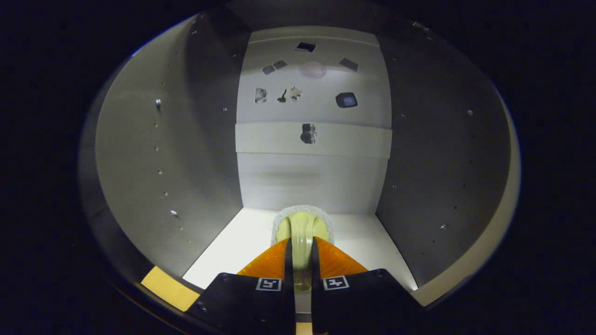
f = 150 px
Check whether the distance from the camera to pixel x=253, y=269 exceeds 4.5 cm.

yes

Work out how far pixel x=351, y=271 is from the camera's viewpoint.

approx. 7.2 cm

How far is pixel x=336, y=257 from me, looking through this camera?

approx. 9.5 cm

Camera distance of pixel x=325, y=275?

approx. 7.2 cm

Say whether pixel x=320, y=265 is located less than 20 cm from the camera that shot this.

yes

